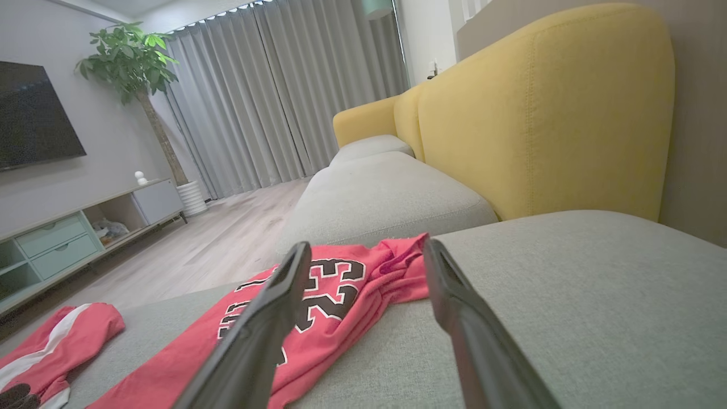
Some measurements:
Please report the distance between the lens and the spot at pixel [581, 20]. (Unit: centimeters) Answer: About 46.0 cm.
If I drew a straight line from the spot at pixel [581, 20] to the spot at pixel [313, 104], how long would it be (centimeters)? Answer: About 334.1 cm.
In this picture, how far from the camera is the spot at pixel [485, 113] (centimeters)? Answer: About 64.4 cm.
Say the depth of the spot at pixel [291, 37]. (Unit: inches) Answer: About 125.1 in.
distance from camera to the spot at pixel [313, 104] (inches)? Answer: About 135.2 in.
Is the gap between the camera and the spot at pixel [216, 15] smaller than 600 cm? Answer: Yes.
